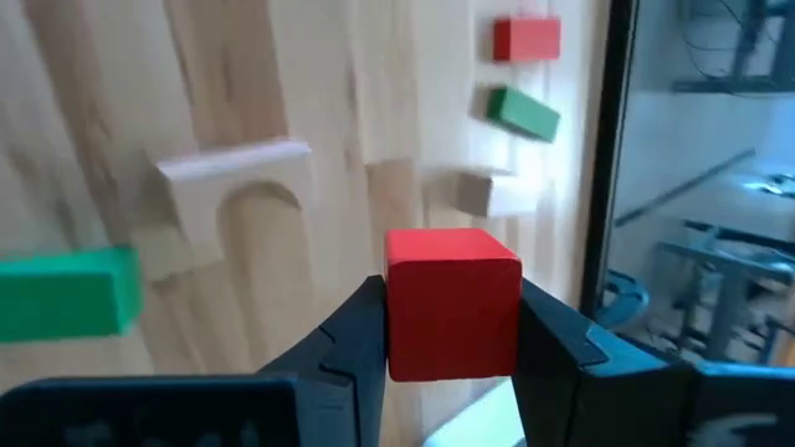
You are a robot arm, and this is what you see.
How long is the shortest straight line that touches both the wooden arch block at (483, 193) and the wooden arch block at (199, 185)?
13.1 centimetres
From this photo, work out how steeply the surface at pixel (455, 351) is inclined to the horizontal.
37°
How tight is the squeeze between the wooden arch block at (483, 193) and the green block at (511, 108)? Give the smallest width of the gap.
3.2 centimetres
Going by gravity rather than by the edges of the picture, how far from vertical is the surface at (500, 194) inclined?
88°
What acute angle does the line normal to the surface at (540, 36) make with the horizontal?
90°
